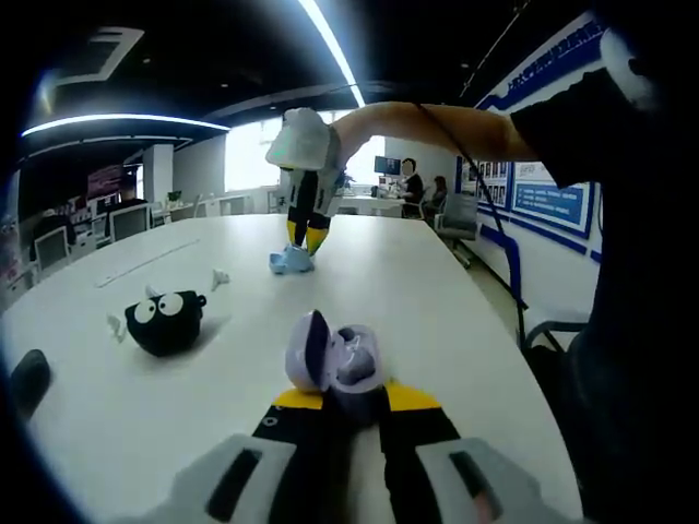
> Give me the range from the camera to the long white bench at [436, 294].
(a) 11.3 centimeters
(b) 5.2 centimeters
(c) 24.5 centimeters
c
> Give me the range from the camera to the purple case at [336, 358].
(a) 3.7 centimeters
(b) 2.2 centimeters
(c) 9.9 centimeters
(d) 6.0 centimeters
c
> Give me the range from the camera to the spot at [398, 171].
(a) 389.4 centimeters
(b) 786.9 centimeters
a
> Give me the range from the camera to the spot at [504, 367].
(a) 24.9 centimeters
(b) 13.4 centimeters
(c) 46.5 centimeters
b
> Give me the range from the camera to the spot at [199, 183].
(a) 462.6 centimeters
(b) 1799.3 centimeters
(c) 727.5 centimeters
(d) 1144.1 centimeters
a
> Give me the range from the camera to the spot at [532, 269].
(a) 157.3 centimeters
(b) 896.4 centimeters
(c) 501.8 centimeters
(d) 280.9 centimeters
a
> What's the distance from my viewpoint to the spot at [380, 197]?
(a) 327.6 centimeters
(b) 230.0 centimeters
b
